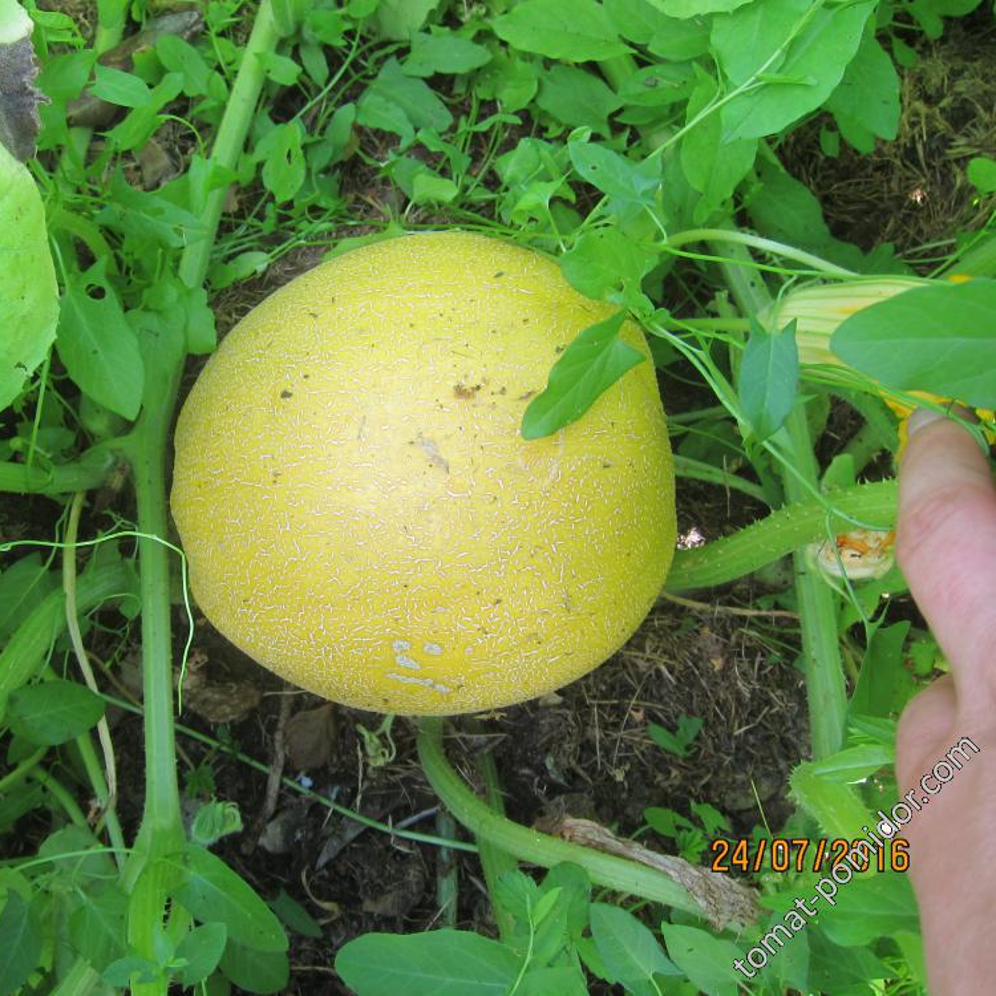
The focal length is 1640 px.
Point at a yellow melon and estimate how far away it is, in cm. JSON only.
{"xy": [418, 484], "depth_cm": 53.7}
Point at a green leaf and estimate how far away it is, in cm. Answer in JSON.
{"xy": [100, 345], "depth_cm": 54.2}
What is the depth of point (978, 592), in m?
0.468
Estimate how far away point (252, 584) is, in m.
0.571
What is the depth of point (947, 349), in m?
0.448
